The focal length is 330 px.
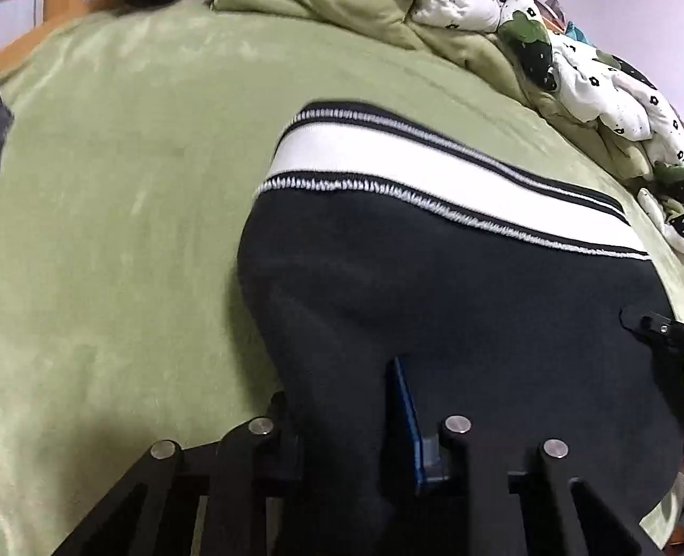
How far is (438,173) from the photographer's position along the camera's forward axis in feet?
0.491

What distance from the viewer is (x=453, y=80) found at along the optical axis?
48.0 centimetres

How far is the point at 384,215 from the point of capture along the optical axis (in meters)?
0.132

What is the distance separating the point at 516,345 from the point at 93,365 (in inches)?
7.58

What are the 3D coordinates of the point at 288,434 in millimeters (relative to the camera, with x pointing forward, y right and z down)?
(77, -14, 41)

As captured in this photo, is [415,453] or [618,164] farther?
[618,164]

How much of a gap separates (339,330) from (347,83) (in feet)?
1.098

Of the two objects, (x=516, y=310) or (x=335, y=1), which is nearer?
(x=516, y=310)

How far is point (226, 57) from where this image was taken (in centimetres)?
31.5

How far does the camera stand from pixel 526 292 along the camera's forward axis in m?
0.148

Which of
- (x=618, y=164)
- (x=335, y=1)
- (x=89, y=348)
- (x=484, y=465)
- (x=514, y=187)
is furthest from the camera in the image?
(x=618, y=164)

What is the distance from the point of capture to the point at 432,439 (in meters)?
0.073

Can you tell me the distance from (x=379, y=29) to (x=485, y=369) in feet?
2.127

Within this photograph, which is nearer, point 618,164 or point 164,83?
point 164,83

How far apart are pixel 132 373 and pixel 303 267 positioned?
88mm

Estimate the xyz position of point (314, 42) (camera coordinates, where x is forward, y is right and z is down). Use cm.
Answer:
(41.5, -4.8, -36.8)

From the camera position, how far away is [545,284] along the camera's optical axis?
0.509 feet

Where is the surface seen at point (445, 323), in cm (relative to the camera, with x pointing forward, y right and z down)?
(12.8, 4.2, 1.9)

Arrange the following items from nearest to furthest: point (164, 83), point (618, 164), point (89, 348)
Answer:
point (89, 348) < point (164, 83) < point (618, 164)

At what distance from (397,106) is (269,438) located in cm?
35.8

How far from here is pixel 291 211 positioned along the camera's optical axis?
12.8 cm

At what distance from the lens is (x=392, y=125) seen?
0.151 m

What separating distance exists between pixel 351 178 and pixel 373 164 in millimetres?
14
